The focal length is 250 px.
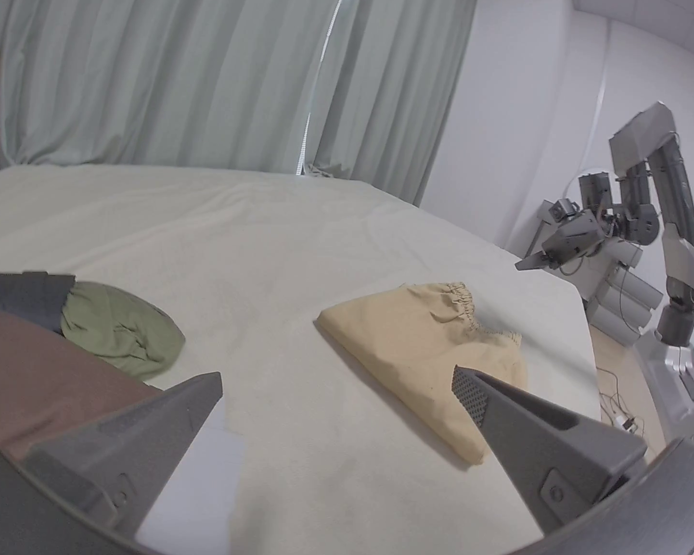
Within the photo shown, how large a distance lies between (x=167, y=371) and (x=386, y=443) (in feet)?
0.733

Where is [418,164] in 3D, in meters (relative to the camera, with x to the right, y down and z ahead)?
(0.619, -0.947, 1.952)

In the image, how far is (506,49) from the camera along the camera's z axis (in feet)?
4.560

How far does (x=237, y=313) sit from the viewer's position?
304 mm

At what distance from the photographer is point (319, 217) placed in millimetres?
728

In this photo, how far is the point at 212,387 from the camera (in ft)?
0.282

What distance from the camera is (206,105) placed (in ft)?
2.671

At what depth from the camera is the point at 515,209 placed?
1.947 m

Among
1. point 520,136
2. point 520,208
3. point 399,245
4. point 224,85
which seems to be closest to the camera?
point 399,245

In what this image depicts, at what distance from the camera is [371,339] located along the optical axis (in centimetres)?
29.7

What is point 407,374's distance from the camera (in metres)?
0.259

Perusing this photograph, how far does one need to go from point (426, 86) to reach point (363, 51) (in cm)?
70.7

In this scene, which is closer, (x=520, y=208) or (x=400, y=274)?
(x=400, y=274)

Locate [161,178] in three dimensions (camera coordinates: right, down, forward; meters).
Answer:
(-0.623, -0.321, 0.667)

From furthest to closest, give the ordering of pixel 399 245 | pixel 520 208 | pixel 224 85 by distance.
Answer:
pixel 520 208 > pixel 224 85 > pixel 399 245

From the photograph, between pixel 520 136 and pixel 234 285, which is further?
pixel 520 136

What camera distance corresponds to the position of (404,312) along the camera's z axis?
361mm

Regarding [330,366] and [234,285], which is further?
[234,285]

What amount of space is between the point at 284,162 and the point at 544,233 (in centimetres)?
228.4

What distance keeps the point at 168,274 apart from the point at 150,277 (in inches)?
1.05

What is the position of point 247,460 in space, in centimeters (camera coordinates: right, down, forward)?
(-7.8, 15.2, 17.0)

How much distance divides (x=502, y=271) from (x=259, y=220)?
2.519 feet

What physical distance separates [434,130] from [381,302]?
6.822ft
